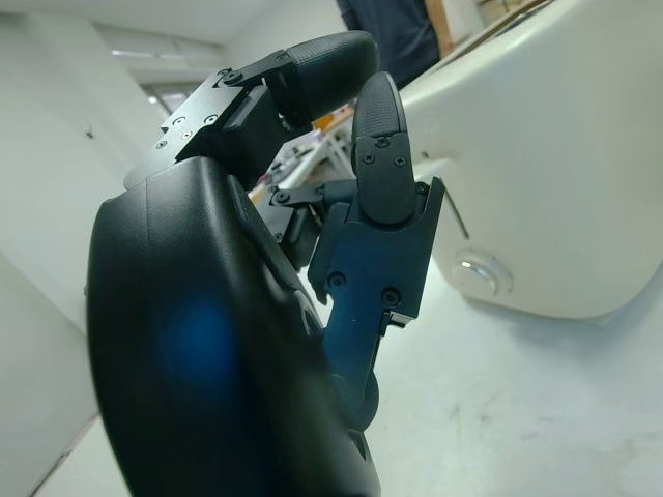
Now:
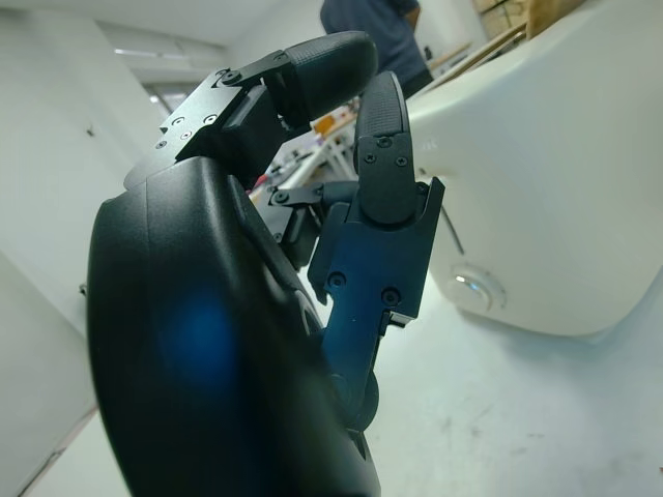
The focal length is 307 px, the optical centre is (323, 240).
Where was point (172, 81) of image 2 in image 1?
[171, 81]
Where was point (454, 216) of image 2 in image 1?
[458, 200]
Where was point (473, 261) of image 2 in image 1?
[479, 246]
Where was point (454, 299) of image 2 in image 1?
[459, 286]
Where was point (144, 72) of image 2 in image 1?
[142, 73]
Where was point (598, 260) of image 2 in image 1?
[606, 240]
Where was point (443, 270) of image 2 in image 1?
[448, 256]
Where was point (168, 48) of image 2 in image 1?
[165, 48]
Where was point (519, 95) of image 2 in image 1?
[523, 71]
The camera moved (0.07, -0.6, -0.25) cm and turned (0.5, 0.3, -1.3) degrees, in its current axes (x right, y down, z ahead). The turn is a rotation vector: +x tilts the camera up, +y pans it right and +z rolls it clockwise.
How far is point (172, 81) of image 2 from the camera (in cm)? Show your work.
In image 1: (171, 81)
Lens distortion: small
Without the rotation = (171, 81) rotated by (-0.5, -0.3, 1.3) degrees = (173, 81)
Shift in x = 173 − 172 = 1 px, too small to triangulate
Estimated depth ≈ 314.0 cm
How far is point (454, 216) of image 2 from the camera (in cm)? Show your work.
In image 1: (458, 200)
Lens distortion: small
Without the rotation = (458, 200) rotated by (-0.5, -0.3, 1.3) degrees = (457, 206)
Shift in y = 206 − 216 = -10 px
Pixels from centre = 206 − 240 = -34 px
Depth = (focal length × move down − pixels from centre × move ahead) / shift = (307 × (-0.6) − (-34) × (-0.25)) / (-10) = (-184.2 − 8.5) / (-10) = -192.7 / (-10) = 19.3 cm
